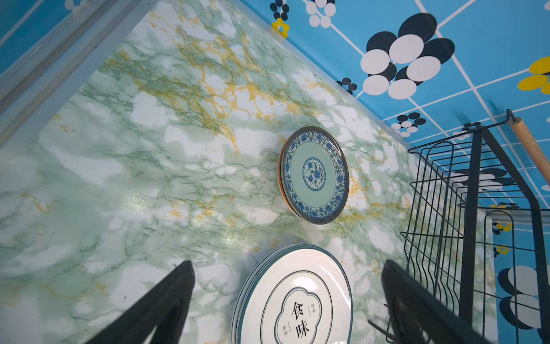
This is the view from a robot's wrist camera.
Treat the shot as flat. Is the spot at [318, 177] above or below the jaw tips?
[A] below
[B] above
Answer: B
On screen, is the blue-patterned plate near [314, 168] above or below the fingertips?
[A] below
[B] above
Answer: B
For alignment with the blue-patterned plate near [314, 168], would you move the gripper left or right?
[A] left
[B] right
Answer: B
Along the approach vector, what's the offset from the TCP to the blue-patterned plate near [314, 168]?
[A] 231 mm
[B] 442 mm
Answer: A
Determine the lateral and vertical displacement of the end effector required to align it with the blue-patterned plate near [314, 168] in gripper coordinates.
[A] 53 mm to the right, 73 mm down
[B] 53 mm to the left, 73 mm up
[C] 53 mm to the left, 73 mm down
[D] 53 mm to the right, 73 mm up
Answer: A
